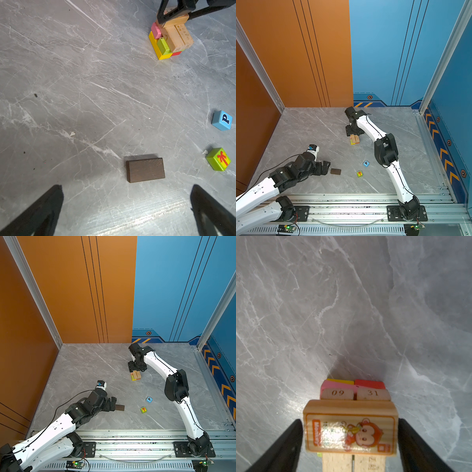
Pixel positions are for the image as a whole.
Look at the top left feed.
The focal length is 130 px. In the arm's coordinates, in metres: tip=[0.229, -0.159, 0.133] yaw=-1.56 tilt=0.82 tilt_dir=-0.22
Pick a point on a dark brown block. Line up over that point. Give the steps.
Dark brown block: at (145, 169)
Going straight down, the gripper lands at: (106, 177)
Error right in the image ≈ 0.060 m
Error up in the image ≈ 0.010 m
Image right, in the arm's axes = (cos(yaw), sin(yaw)) = (cos(-1.56), sin(-1.56)) = (0.011, -1.000)
Image up, in the arm's axes = (-sin(yaw), cos(yaw)) = (1.000, 0.011)
Move = error right × image right + error up × image up = 0.060 × (0.011, -1.000) + 0.010 × (1.000, 0.011) = (0.011, -0.060) m
New position = tip + move = (0.229, -0.159) + (0.011, -0.060) = (0.240, -0.219) m
Distance to move = √(0.011² + (-0.060)²) = 0.061 m
Lined up to begin with (within 0.02 m)? 0.061 ≥ 0.02, so no
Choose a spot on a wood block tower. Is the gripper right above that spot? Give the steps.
Wood block tower: at (171, 38)
Going straight down, the gripper lands at: (106, 177)
Error right in the image ≈ 0.110 m
Error up in the image ≈ 0.233 m
Image right, in the arm's axes = (cos(yaw), sin(yaw)) = (cos(-1.56), sin(-1.56)) = (0.011, -1.000)
Image up, in the arm's axes = (-sin(yaw), cos(yaw)) = (1.000, 0.011)
Move = error right × image right + error up × image up = 0.110 × (0.011, -1.000) + 0.233 × (1.000, 0.011) = (0.234, -0.107) m
New position = tip + move = (0.229, -0.159) + (0.234, -0.107) = (0.463, -0.266) m
Distance to move = √(0.234² + (-0.107)²) = 0.257 m
Lined up (within 0.02 m)? 0.257 ≥ 0.02, so no
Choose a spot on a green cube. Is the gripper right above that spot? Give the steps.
Green cube: at (218, 159)
Going straight down, the gripper lands at: (106, 177)
Error right in the image ≈ 0.198 m
Error up in the image ≈ 0.025 m
Image right, in the arm's axes = (cos(yaw), sin(yaw)) = (cos(-1.56), sin(-1.56)) = (0.011, -1.000)
Image up, in the arm's axes = (-sin(yaw), cos(yaw)) = (1.000, 0.011)
Move = error right × image right + error up × image up = 0.198 × (0.011, -1.000) + 0.025 × (1.000, 0.011) = (0.027, -0.198) m
New position = tip + move = (0.229, -0.159) + (0.027, -0.198) = (0.256, -0.357) m
Distance to move = √(0.027² + (-0.198)²) = 0.200 m
Lined up (within 0.02 m)? 0.200 ≥ 0.02, so no
